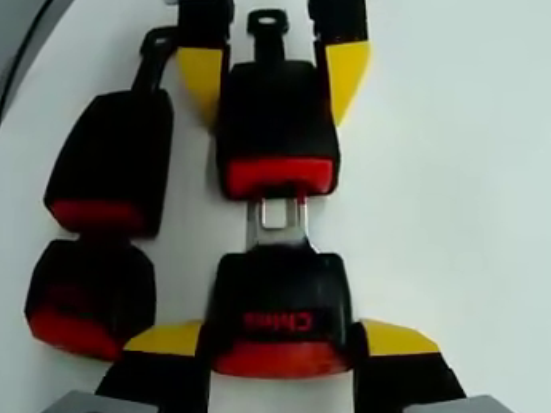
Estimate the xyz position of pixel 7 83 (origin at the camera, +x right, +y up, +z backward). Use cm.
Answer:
(-20.6, 8.5, -18.5)

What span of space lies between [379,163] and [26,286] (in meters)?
0.197

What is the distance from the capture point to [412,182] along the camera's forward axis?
166mm

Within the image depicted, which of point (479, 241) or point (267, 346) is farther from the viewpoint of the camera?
point (479, 241)

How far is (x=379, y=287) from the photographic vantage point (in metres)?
0.144

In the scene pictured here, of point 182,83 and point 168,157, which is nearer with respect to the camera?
point 168,157

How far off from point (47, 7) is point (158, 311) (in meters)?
0.284

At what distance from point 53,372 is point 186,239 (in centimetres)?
9.7

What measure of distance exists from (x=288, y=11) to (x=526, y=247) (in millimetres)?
231

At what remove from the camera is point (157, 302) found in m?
0.140

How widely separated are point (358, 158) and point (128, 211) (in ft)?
0.377

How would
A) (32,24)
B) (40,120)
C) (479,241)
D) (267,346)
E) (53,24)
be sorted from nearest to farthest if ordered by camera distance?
(267,346) → (479,241) → (40,120) → (32,24) → (53,24)

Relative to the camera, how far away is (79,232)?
136 millimetres

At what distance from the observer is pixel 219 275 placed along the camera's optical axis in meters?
0.125

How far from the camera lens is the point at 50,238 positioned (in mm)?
150

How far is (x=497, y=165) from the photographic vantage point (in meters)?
0.170

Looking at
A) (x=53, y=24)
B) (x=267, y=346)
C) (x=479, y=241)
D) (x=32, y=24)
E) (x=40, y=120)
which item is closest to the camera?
(x=267, y=346)

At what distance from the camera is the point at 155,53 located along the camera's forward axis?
0.198m

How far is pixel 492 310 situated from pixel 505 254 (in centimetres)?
3.1

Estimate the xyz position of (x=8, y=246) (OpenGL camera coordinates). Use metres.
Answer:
(-0.148, -0.029, -0.146)

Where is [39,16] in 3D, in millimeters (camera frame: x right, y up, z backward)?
(-211, 159, -209)

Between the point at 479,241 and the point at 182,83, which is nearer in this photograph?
the point at 479,241

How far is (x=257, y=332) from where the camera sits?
10.7cm
